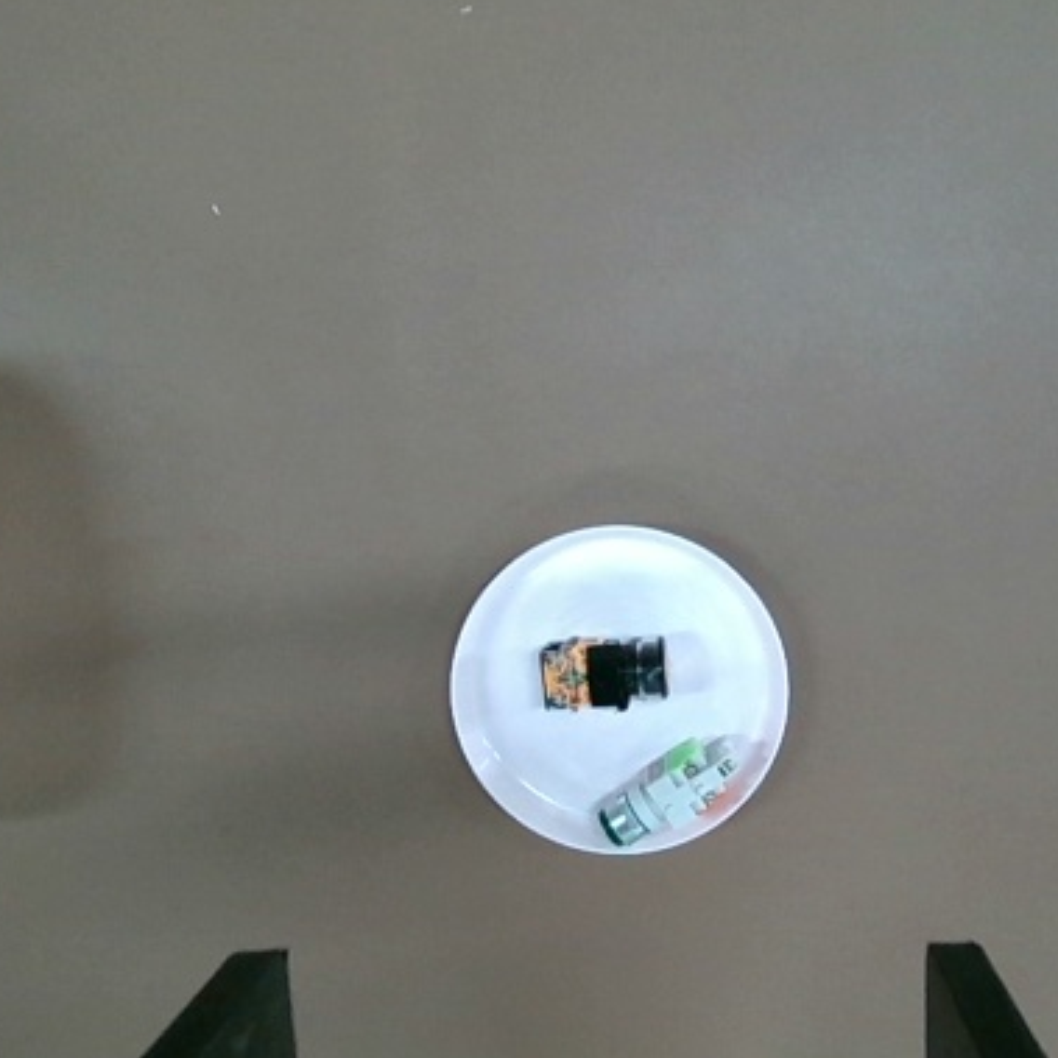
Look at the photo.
Tell me the width of the plate located at (545, 763) in the real world.
Options: 362 millimetres | 717 millimetres | 1418 millimetres | 183 millimetres
-> 183 millimetres
At what distance from the camera does the plate located at (545, 763) appear?
Options: 371 millimetres | 612 millimetres
-> 612 millimetres
